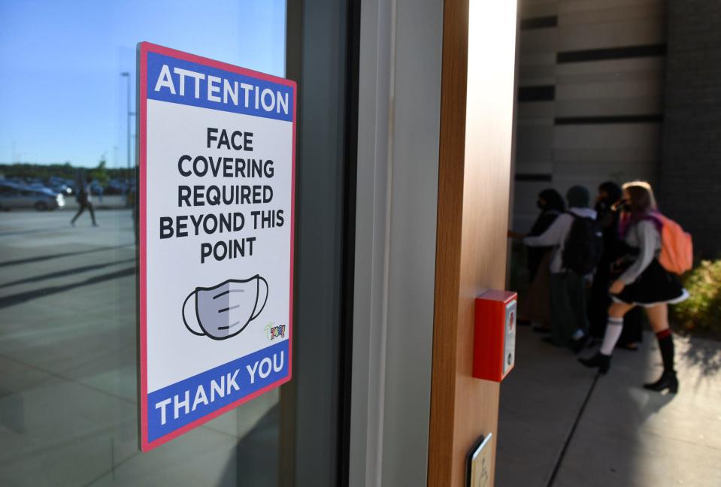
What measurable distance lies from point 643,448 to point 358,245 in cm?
375

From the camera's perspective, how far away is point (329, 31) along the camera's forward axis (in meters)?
1.52

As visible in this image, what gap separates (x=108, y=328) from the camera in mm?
1112

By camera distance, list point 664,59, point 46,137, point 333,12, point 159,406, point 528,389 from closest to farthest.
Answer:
point 46,137, point 159,406, point 333,12, point 528,389, point 664,59

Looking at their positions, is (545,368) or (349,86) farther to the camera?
(545,368)

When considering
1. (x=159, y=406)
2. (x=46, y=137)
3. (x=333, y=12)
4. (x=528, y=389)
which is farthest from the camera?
(x=528, y=389)

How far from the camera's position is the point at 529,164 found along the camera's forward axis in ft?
39.2

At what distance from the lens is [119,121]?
1.06 meters

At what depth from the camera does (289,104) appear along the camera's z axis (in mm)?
1399

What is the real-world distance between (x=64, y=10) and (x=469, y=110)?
0.89m

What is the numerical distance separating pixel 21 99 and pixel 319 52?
74 centimetres

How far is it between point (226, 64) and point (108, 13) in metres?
0.24

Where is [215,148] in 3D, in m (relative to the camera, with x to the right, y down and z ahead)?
(-0.28, -0.18, 1.19)

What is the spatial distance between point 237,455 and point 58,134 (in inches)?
33.0

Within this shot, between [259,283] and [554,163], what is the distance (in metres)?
11.2

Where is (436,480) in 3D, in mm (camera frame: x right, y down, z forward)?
(195, 610, 1598)

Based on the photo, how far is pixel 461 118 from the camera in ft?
4.84

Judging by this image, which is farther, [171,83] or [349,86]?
[349,86]

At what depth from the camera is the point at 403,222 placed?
1581 millimetres

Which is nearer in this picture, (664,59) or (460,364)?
(460,364)

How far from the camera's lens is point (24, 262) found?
3.17ft

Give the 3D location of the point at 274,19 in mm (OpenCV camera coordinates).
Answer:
(-193, -505, 1401)

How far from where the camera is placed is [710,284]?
27.4 feet
